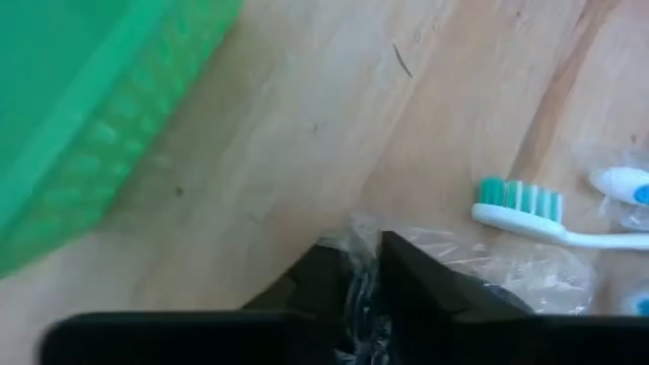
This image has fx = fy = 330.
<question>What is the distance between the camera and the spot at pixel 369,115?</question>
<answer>4.3 in.</answer>
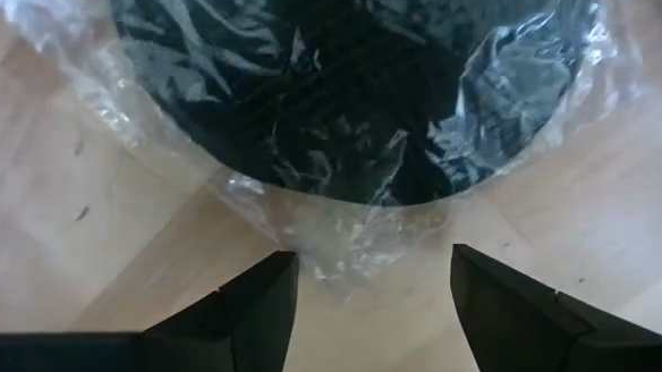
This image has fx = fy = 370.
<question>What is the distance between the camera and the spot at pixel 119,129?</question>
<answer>3.8 in.</answer>
